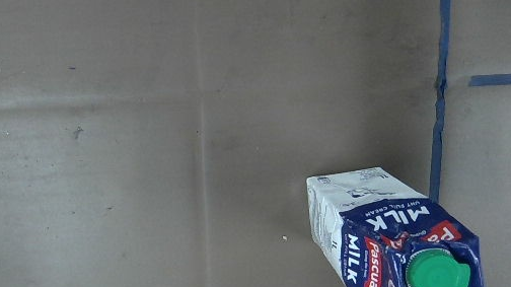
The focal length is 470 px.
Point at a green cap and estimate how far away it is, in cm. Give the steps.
Location: (435, 276)
Edges: (406, 274), (469, 274)
Size in the image = 469 - 406 = 63 px
Real size ≈ 3.8 cm
Depth = focal length * real size / size in the image = 470 * 3.8 / 63 = 28.3 cm
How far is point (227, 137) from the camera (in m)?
0.458
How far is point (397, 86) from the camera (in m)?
0.448
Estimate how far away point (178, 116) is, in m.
0.453
